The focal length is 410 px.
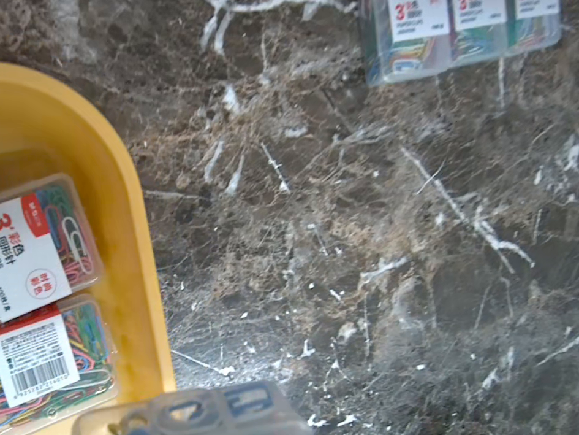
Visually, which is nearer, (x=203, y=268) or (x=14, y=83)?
(x=14, y=83)

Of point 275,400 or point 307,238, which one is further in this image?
point 307,238

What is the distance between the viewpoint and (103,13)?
0.680 ft

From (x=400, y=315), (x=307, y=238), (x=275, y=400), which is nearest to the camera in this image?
(x=275, y=400)

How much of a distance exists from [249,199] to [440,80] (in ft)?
0.56

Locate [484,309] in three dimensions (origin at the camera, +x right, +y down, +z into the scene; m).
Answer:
(0.152, 0.072, 0.373)

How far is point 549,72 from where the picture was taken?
40.7 cm

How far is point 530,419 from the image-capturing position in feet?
1.35

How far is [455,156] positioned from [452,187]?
21mm

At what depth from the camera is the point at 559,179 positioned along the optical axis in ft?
1.37

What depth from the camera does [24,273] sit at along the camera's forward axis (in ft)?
0.52

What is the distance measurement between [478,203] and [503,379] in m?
0.14

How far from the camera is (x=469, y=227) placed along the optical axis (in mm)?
360

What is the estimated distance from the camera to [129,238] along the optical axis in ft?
0.51

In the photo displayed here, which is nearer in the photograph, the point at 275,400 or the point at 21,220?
the point at 275,400

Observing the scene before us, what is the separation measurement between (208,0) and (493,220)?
270mm

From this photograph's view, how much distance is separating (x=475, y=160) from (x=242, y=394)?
0.32 meters

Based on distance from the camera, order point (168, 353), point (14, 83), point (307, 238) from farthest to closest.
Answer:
point (307, 238), point (168, 353), point (14, 83)

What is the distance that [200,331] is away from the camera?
0.774 feet

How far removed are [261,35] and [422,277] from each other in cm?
19.7

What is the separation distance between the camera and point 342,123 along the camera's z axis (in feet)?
0.96

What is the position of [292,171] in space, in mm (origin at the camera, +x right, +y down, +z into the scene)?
(-1, -26, 271)

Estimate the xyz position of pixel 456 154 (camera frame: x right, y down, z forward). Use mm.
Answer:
(118, -41, 350)
